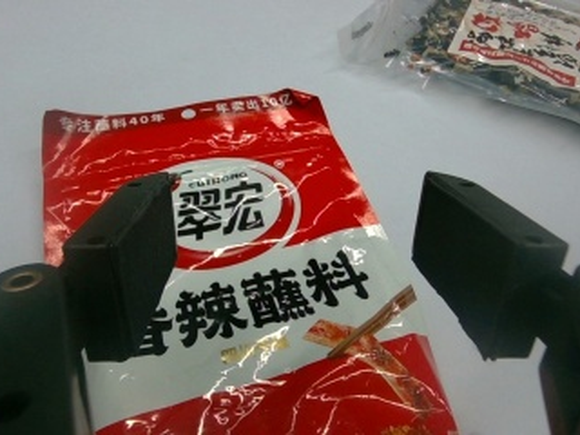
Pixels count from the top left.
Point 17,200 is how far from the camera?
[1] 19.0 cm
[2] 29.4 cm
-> 1
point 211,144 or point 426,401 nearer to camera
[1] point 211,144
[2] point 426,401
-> 2
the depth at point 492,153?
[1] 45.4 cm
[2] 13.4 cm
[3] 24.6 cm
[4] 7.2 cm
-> 3
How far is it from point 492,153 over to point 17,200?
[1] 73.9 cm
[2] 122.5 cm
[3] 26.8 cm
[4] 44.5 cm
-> 3
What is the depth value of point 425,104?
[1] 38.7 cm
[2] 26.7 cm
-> 2
